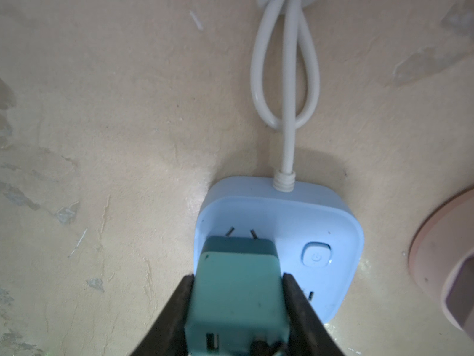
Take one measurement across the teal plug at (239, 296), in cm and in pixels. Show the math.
Physical size ≈ 3.7 cm
Edges: (190, 296), (283, 296)
Size in pixels = 283 − 190 = 93 px
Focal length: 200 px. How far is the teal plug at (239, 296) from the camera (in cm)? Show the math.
Depth = focal length × physical size ÷ size in pixels = 200 × 3.7 ÷ 93 = 8.0 cm
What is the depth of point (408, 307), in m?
0.171
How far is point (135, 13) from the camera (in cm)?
10.5
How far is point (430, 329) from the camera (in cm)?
18.0
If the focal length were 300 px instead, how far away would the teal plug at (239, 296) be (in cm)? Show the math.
Depth = focal length × physical size ÷ size in pixels = 300 × 3.7 ÷ 93 = 11.9 cm
